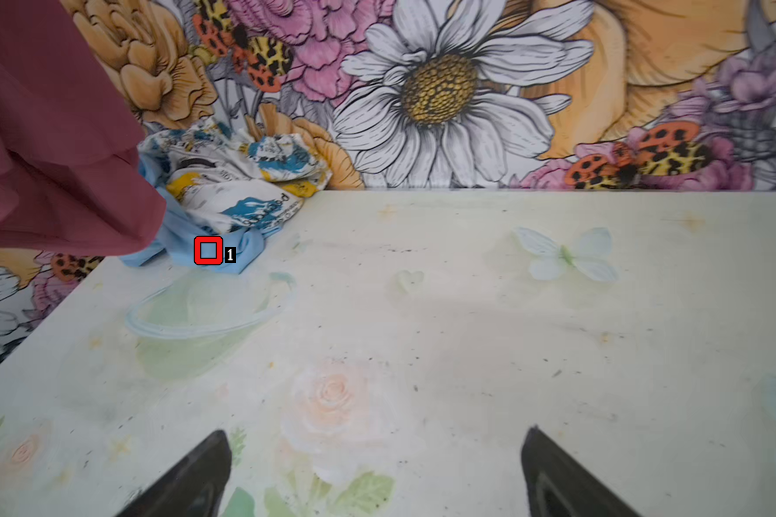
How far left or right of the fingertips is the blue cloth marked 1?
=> From here, 23.9 cm left.
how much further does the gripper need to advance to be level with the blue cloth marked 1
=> 34.2 cm along the approach axis.
